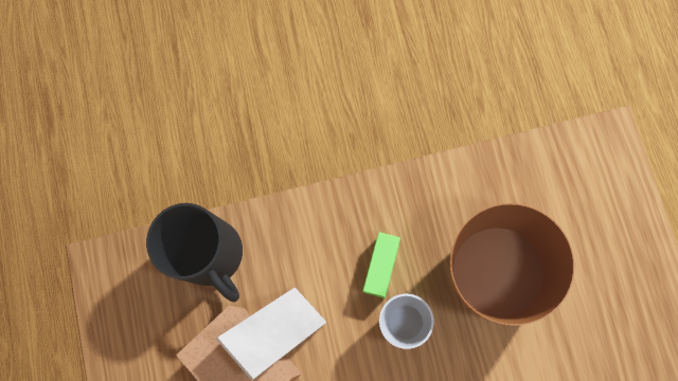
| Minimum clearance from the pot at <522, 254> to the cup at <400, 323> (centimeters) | 3.2 |
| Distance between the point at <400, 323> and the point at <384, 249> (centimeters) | 8.9 |
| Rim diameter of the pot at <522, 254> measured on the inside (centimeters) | 12.1 |
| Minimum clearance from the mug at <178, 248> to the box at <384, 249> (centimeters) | 13.9 |
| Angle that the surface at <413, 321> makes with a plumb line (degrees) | 90 |
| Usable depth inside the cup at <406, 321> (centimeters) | 6.5 |
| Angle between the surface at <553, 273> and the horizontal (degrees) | 84 |
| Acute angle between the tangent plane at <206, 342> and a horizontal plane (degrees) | 0 |
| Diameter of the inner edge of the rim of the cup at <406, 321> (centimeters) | 5.3 |
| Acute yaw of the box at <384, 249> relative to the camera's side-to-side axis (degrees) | 75 |
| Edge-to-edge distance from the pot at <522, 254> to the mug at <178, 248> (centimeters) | 23.5 |
